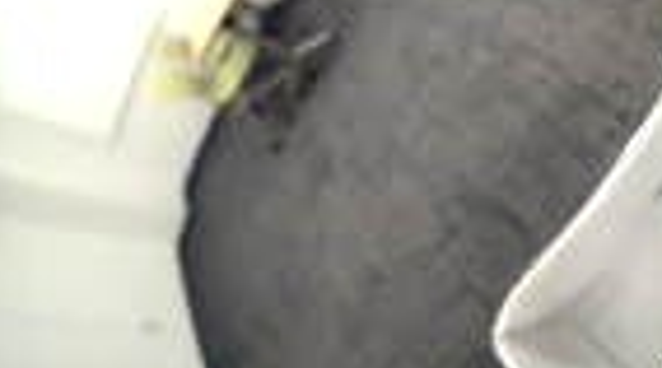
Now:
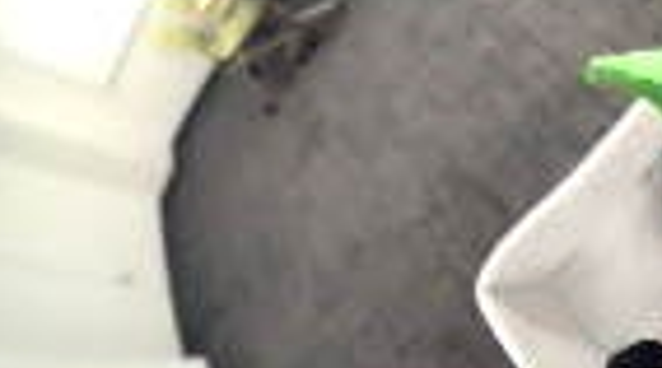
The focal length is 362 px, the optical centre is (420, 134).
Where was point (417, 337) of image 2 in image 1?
[445, 363]
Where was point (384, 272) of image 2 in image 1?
[406, 299]
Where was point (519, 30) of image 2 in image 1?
[515, 41]
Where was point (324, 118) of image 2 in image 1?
[330, 151]
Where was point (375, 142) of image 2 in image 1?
[383, 169]
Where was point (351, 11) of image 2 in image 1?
[346, 41]
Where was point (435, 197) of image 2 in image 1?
[450, 220]
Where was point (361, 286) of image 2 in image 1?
[384, 316]
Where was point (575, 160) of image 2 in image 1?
[584, 173]
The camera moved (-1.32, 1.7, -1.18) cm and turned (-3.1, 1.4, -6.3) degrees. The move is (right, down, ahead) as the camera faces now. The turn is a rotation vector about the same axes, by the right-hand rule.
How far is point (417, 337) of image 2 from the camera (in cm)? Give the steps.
Match in image 1: (445, 363)
Lens distortion: too large to triangulate
Estimated depth ≈ 132.7 cm
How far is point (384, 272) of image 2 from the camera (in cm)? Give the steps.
Match in image 1: (406, 299)
Lens distortion: too large to triangulate
Estimated depth ≈ 151.1 cm
